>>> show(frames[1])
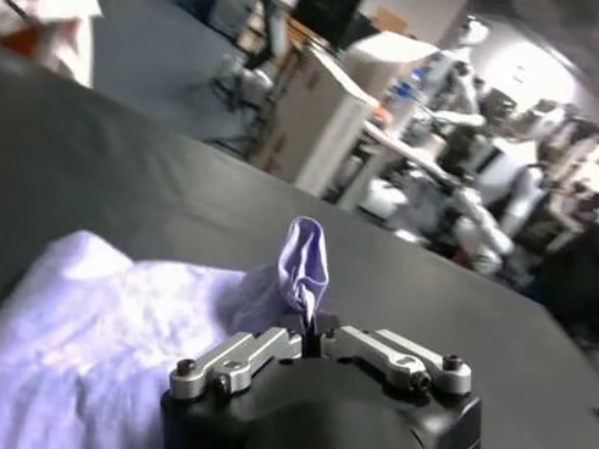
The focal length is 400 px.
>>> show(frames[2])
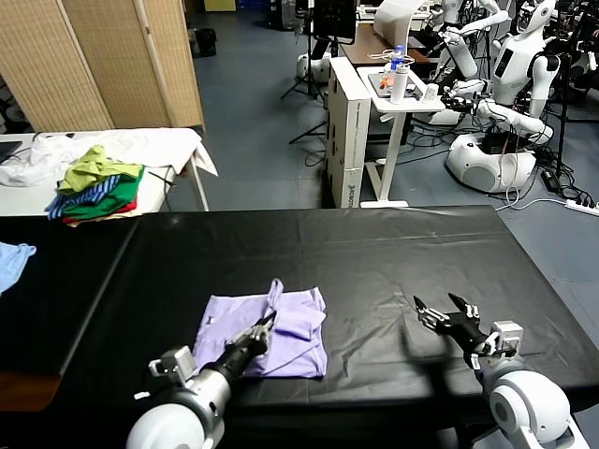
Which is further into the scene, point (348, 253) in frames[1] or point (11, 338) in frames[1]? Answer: That would be point (348, 253) in frames[1].
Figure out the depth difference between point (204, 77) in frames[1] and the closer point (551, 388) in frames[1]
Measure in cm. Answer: The gap is 308.8cm.
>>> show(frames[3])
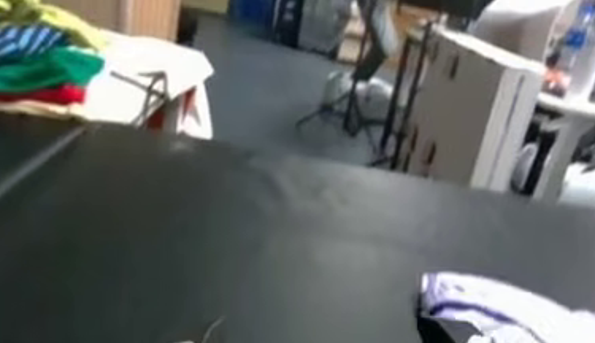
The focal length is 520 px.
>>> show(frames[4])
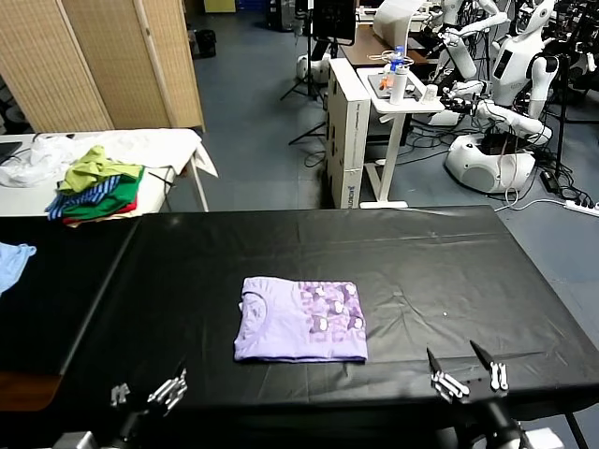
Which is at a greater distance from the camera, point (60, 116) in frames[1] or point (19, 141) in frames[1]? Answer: That's point (60, 116) in frames[1].
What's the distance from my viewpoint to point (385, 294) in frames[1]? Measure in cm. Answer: Looks like 55.6cm.
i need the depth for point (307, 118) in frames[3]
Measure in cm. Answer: 356.8cm from the camera.
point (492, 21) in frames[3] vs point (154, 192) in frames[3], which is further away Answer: I'd go with point (492, 21) in frames[3].
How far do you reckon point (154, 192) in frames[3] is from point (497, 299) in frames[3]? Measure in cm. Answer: I get 34.1cm.
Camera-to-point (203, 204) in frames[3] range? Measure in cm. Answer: It's 53.4cm away.
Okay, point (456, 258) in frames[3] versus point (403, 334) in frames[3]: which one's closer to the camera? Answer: Point (403, 334) in frames[3] is in front.
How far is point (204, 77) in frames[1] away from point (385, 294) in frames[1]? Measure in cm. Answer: About 361.2cm apart.
